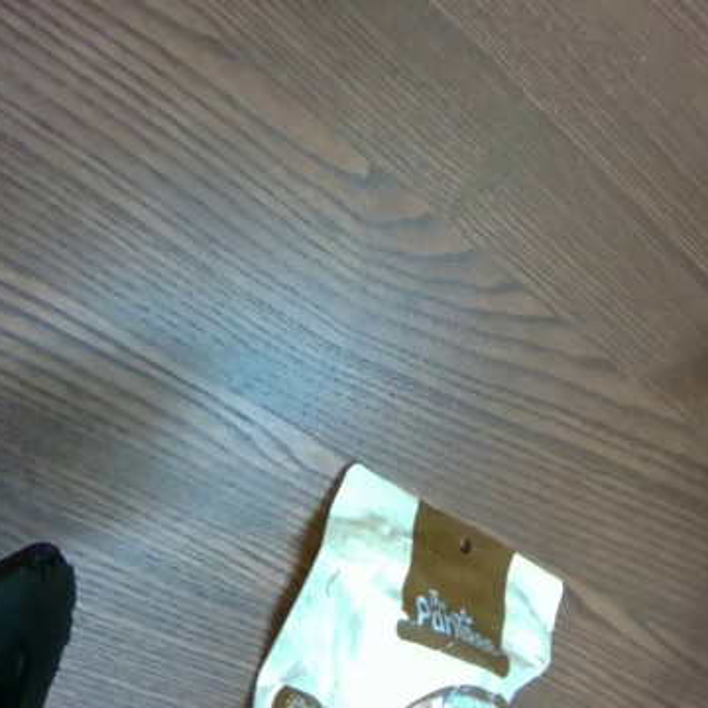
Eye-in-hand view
Q1. What planar nudge makes the fingers point straight at the brown-and-white snack bag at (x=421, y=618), in cm?
A1. Right 1.1 centimeters / down 16.9 centimeters.

Q2. Would the gripper still be short of the brown-and-white snack bag after advancing 30 centimeters in the direction it points? (yes/no)
A2. No.

